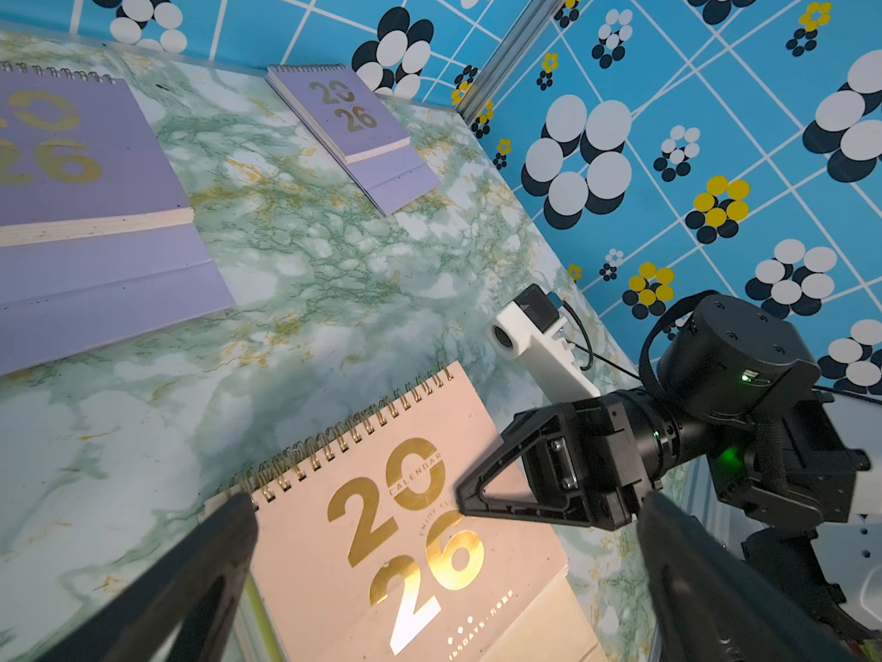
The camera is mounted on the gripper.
How far in front of the end effector tip, along its axis, is the peach cover at pixel (376, 537)?
=> ~2.8 inches
What two moves in the plane perpendicular to the gripper's axis would put the TCP in line with the peach cover at pixel (376, 537)?
=> Left by 1.4 inches and down by 4.7 inches
